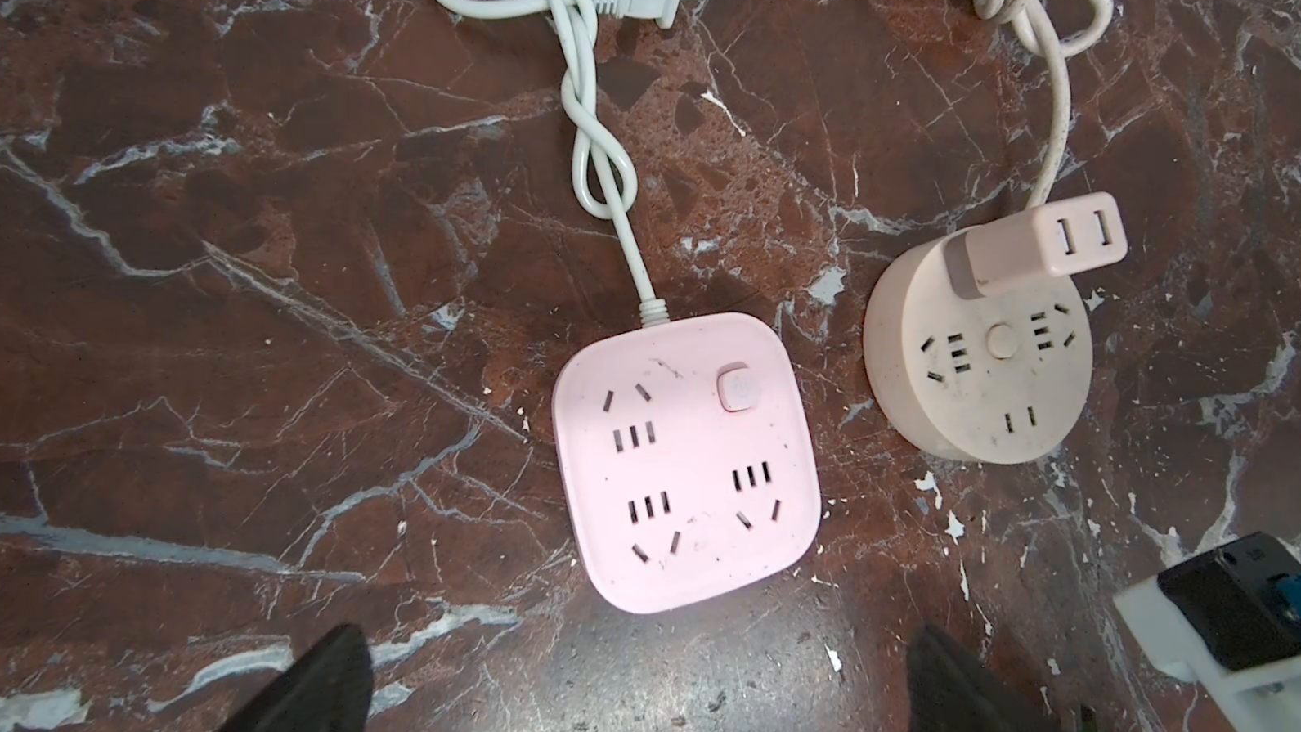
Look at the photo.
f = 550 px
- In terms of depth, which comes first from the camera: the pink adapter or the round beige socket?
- The pink adapter.
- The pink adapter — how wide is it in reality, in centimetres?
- Around 2.5 cm.
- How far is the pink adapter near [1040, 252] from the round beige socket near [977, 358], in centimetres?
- Around 5.6 cm.
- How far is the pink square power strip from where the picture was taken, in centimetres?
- Around 21.1 cm.
